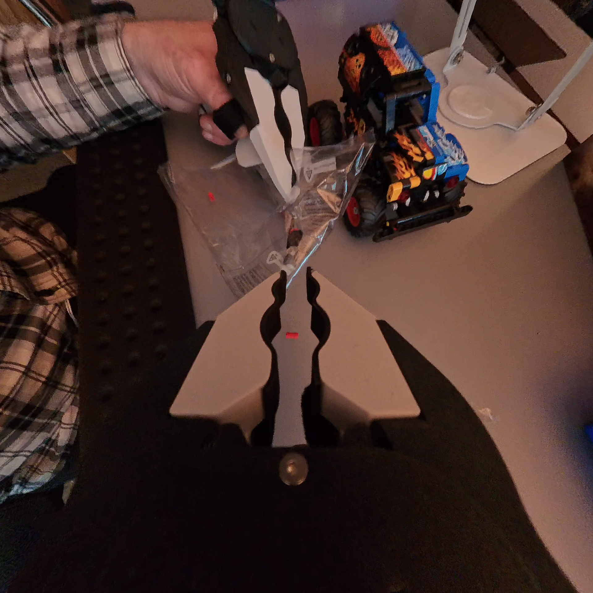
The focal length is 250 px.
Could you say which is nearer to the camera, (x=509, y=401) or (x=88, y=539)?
(x=88, y=539)

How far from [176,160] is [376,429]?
361mm

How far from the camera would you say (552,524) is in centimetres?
19.7

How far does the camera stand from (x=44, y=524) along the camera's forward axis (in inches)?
10.40

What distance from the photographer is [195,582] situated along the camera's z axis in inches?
1.46

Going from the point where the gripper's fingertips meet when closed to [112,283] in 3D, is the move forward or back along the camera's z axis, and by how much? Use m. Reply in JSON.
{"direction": "forward", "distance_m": 0.082}

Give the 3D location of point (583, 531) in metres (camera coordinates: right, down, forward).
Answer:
(0.226, 0.185, 0.196)

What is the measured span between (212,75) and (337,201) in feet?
0.521

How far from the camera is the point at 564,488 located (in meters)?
0.205

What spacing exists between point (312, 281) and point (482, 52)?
0.529m

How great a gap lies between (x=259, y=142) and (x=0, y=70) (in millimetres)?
266

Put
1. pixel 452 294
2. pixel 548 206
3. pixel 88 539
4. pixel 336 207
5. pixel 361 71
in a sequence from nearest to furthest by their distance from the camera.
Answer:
pixel 88 539 < pixel 336 207 < pixel 361 71 < pixel 452 294 < pixel 548 206

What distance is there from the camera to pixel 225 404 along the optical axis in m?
0.065

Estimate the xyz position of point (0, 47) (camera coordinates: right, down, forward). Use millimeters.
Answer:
(-281, -236, 236)

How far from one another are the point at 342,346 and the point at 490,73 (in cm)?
51.2

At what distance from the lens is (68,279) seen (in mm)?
284

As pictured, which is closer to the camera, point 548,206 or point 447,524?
point 447,524

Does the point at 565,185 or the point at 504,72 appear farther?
the point at 504,72

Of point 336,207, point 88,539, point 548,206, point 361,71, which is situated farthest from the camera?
point 548,206

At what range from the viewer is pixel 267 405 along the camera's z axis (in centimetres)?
7.2

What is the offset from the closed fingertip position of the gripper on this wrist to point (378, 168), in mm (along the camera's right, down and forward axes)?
(75, -103, 76)

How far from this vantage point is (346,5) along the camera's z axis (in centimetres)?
41.9

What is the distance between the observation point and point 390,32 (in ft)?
0.705

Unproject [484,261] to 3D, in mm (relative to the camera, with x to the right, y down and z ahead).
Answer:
(205, -38, 271)

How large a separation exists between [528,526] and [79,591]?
0.074 m

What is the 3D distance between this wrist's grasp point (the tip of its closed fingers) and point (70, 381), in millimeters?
330

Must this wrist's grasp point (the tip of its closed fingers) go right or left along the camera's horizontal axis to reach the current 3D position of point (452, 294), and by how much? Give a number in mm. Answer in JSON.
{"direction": "right", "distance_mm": 161}
